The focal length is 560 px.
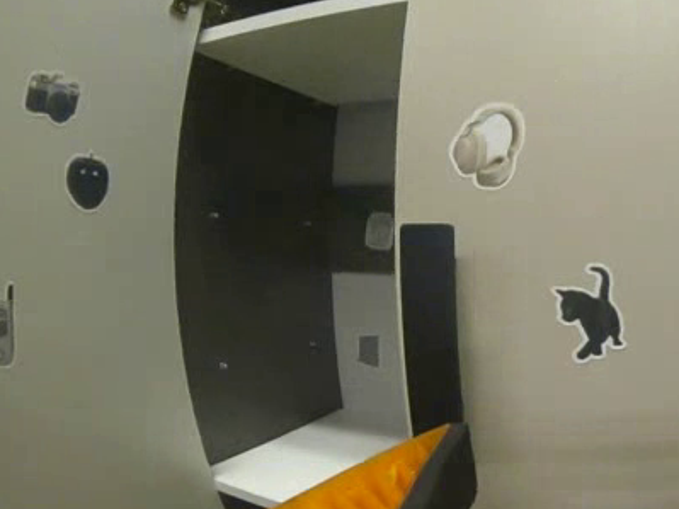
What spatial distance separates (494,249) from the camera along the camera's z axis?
11.40 inches

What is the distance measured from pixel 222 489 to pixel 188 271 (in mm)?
232

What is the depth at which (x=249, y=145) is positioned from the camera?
1.826 ft

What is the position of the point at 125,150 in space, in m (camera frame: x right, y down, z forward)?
(-0.178, -0.081, 0.405)

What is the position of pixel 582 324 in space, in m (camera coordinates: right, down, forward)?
(0.126, 0.045, 0.266)

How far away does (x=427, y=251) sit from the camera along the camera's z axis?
28.6 cm

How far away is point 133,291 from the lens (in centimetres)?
42.4

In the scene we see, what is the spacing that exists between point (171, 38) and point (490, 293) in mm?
353

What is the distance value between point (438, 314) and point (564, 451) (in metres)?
0.116

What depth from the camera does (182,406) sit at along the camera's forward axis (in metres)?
0.469

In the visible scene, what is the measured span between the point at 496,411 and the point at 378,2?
313 mm

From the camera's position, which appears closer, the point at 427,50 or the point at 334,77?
the point at 427,50

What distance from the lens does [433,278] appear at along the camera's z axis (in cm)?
28.5

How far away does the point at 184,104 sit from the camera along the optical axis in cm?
46.2

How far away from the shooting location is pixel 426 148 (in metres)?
0.310

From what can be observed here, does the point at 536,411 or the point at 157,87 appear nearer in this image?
the point at 536,411

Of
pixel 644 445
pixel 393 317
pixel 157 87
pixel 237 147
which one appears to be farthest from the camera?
pixel 393 317

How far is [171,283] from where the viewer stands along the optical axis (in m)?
0.463

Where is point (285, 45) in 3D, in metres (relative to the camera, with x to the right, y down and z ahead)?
(-0.062, -0.202, 0.456)

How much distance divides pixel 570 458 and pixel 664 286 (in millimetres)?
126

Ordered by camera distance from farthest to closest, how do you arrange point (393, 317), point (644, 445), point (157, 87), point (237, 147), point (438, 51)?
point (393, 317) > point (237, 147) > point (157, 87) > point (438, 51) > point (644, 445)

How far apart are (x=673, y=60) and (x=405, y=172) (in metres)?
0.172

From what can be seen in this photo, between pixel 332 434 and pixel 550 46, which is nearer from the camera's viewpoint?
pixel 550 46
